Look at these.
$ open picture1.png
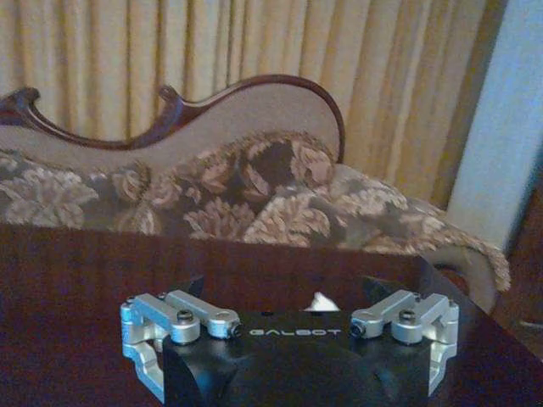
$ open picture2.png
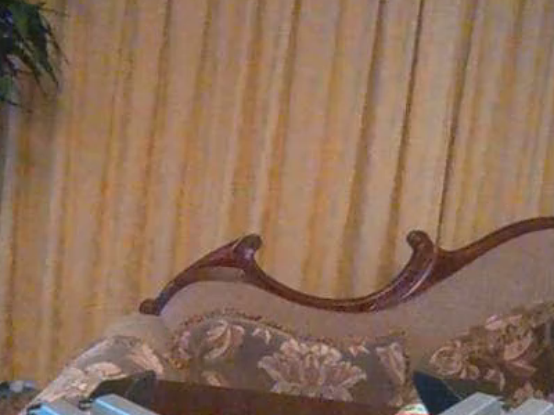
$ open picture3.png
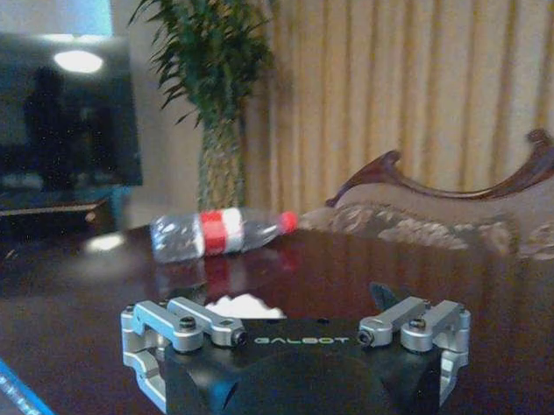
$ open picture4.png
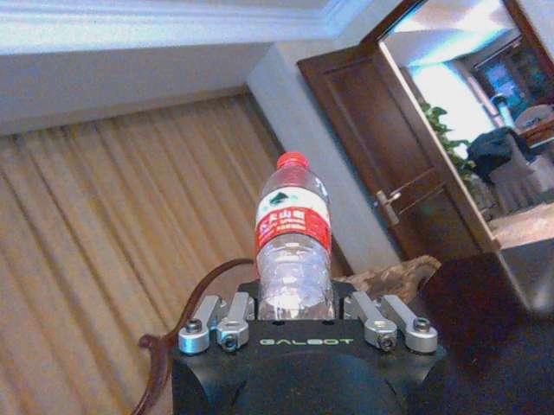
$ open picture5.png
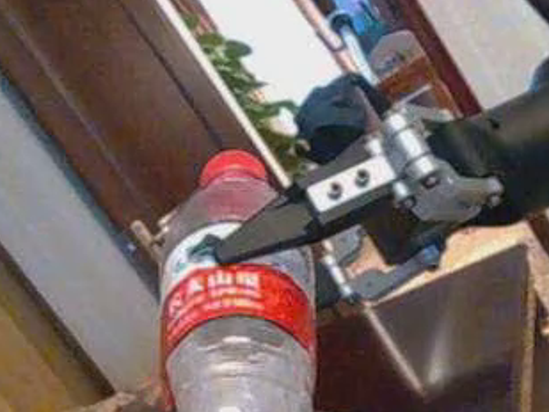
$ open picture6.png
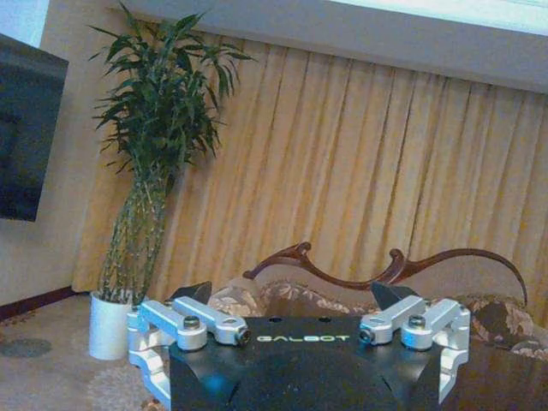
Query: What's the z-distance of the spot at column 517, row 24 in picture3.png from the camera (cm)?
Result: 170
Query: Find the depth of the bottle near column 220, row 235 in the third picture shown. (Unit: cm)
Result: 47
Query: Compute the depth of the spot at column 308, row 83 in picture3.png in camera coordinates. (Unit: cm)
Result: 241
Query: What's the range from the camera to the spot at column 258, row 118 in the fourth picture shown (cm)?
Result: 316
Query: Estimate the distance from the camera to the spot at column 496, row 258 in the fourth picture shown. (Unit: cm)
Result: 83
